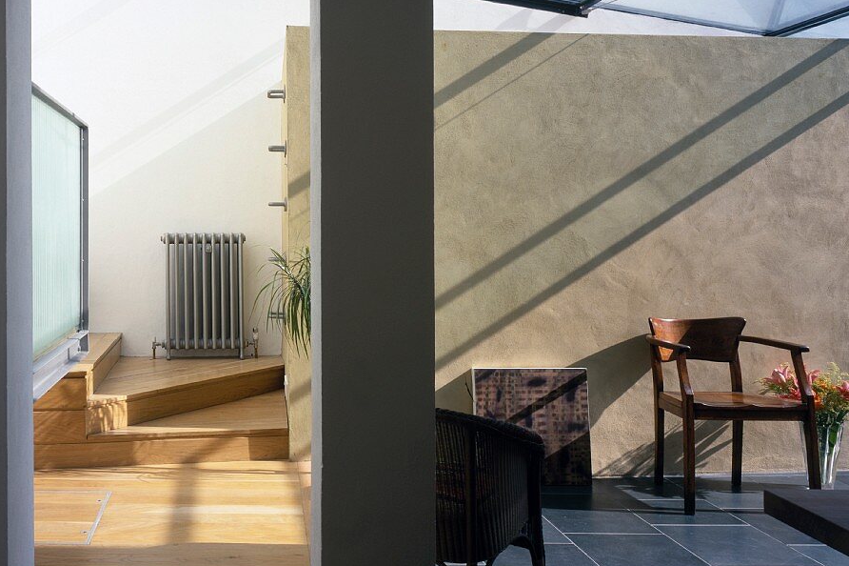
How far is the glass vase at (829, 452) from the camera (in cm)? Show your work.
Endpoints: (831, 425), (823, 488)
Actual span: about 34.0 cm
Span in pixels = sqrt((831 - 823)^2 + (488 - 425)^2) = 64 px
Focal length: about 930 px
Distance = focal length * actual span / span in pixels = 930 * 34.0 / 64 = 494.1 cm
